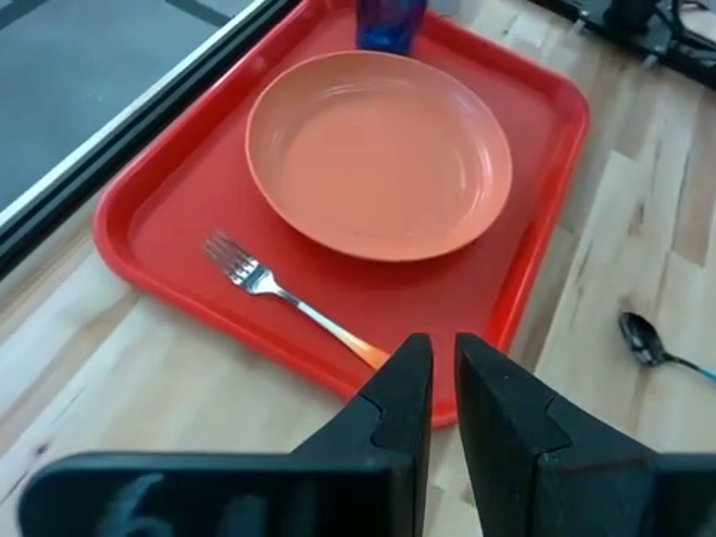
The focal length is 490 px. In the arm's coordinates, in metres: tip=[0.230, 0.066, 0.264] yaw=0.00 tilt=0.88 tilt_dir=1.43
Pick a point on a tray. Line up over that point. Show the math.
Tray: at (182, 193)
Spot straight below the gripper: (354, 489)
Offset right in the picture ≈ -0.166 m
Offset up in the picture ≈ 0.238 m
Picture right, in the arm's axes = (cos(yaw), sin(yaw)) = (cos(0.00), sin(0.00)) = (1.000, 0.000)
Picture up, in the arm's axes = (-sin(yaw), cos(yaw)) = (0.000, 1.000)
Move = offset right × picture right + offset up × picture up = -0.166 × (1.000, 0.000) + 0.238 × (0.000, 1.000) = (-0.166, 0.238) m
New position = tip + move = (0.230, 0.066) + (-0.166, 0.238) = (0.064, 0.304) m
Distance to move = √((-0.166)² + 0.238²) = 0.290 m
Lined up before moving (within 0.02 m)? 0.290 ≥ 0.02, so no
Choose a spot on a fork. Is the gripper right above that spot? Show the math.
Fork: at (245, 270)
Spot straight below the gripper: (354, 489)
Offset right in the picture ≈ -0.100 m
Offset up in the picture ≈ 0.165 m
Picture right, in the arm's axes = (cos(yaw), sin(yaw)) = (cos(0.00), sin(0.00)) = (1.000, 0.000)
Picture up, in the arm's axes = (-sin(yaw), cos(yaw)) = (0.000, 1.000)
Move = offset right × picture right + offset up × picture up = -0.100 × (1.000, 0.000) + 0.165 × (0.000, 1.000) = (-0.100, 0.165) m
New position = tip + move = (0.230, 0.066) + (-0.100, 0.165) = (0.130, 0.231) m
Distance to move = √((-0.100)² + 0.165²) = 0.193 m
Lined up (within 0.02 m)? 0.193 ≥ 0.02, so no
